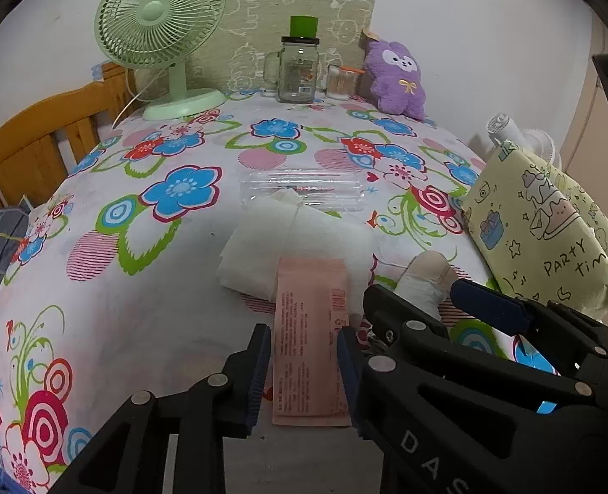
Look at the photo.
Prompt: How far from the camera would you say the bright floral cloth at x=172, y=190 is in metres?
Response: The image puts the bright floral cloth at x=172, y=190 at a depth of 0.220 meters.

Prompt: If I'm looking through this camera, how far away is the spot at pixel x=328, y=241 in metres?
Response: In camera coordinates, the spot at pixel x=328, y=241 has a depth of 0.155 meters.

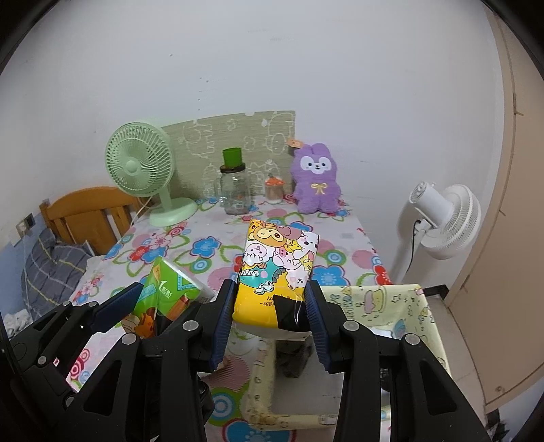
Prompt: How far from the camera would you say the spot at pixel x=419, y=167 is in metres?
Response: The image puts the spot at pixel x=419, y=167 at a depth of 0.619 meters.

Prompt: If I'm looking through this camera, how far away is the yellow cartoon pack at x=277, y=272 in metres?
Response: In camera coordinates, the yellow cartoon pack at x=277, y=272 has a depth of 0.116 meters.

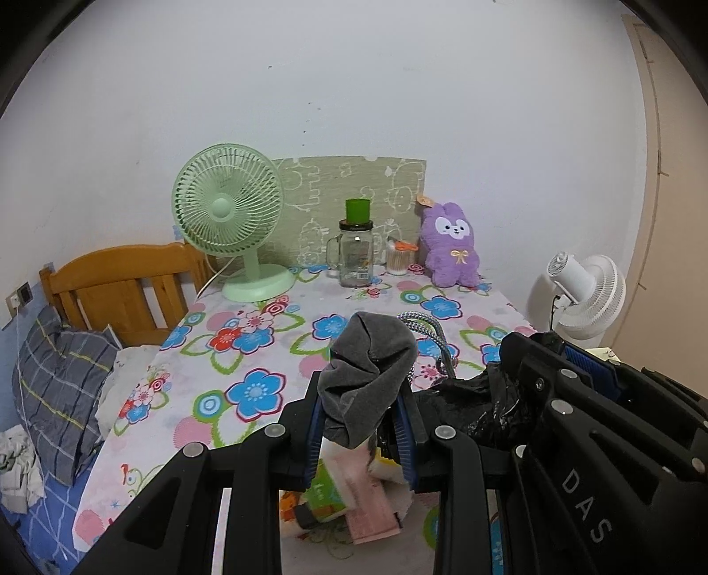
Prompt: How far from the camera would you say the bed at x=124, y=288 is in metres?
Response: The image puts the bed at x=124, y=288 at a depth of 0.633 meters.

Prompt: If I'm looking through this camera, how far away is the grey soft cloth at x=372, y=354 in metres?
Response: In camera coordinates, the grey soft cloth at x=372, y=354 has a depth of 0.101 meters.

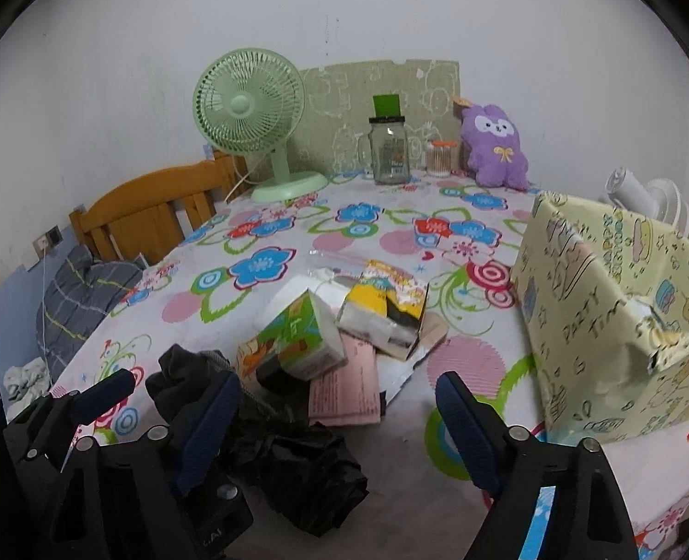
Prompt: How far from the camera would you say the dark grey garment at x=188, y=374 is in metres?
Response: The image puts the dark grey garment at x=188, y=374 at a depth of 0.131 meters.

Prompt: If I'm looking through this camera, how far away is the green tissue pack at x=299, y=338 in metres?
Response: In camera coordinates, the green tissue pack at x=299, y=338 has a depth of 0.150 meters.

